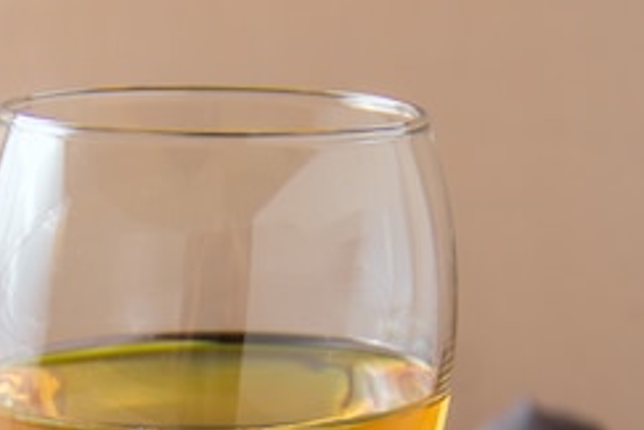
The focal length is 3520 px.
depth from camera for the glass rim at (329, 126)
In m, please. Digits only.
0.523
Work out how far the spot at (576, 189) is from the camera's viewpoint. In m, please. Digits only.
0.826
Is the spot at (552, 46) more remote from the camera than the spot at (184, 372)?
Yes
